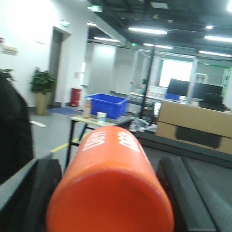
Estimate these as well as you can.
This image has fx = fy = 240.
How far would I have to move to get from the orange can at pixel [110, 194] to point [226, 141] in a straight line? In inches, please. Just the number. -> 53.2
I need to know if point [6, 82] is closer than 77 inches to the camera. Reply YES or NO. -> YES
Under 10 inches from the camera, point [105, 134]? Reply YES or NO. -> YES
Depth to point [97, 157], please. In inches, please. Just the number. -> 3.6
Measure how far point [52, 206] and point [6, 82] are from each other. In inches, please. Just the number. -> 38.4
